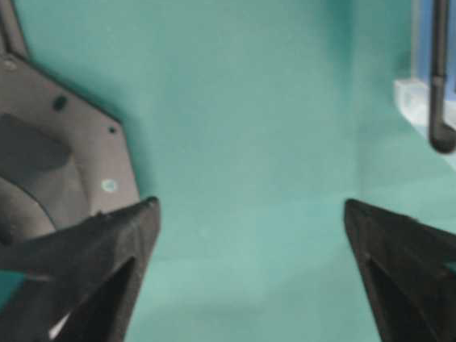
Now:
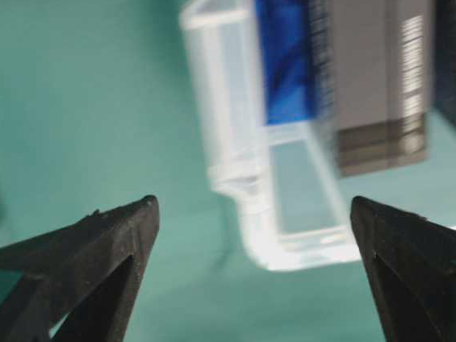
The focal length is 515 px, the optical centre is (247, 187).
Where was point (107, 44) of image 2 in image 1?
[283, 18]
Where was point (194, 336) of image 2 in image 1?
[311, 321]
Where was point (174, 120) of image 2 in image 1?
[334, 97]
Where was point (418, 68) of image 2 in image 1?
out of view
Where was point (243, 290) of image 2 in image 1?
hidden
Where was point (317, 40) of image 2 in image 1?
out of view
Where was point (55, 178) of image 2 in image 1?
[208, 152]
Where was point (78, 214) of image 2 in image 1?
[223, 191]
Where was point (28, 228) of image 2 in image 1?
[171, 204]
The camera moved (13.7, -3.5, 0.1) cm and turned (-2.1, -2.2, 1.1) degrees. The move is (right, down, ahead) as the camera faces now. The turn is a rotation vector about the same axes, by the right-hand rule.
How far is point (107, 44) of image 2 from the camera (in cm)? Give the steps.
Same point in image 1: (283, 18)
Lens distortion: small
Without the rotation = (283, 18) rotated by (2.1, 2.2, -1.1) degrees = (300, -5)
Disparity in x = 300 − 107 = 193 px
Pixels from centre = 300 − 247 = 53 px
Depth = (focal length × move right − pixels from centre × move ahead) ÷ disparity = (515 × 13.7 − 53 × 0.1) ÷ 193 = (7055.5 − 5.3) ÷ 193 = 7050.2 ÷ 193 = 36.5 cm
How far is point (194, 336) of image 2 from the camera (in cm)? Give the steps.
Same point in image 1: (311, 321)
Lens distortion: small
Without the rotation = (311, 321) rotated by (2.1, 2.2, -1.1) degrees = (333, 300)
Disparity in x = 333 − 194 = 139 px
Pixels from centre = 333 − 247 = 86 px
Depth = (focal length × move right − pixels from centre × move ahead) ÷ disparity = (515 × 13.7 − 86 × 0.1) ÷ 139 = (7055.5 − 8.6) ÷ 139 = 7046.9 ÷ 139 = 50.7 cm
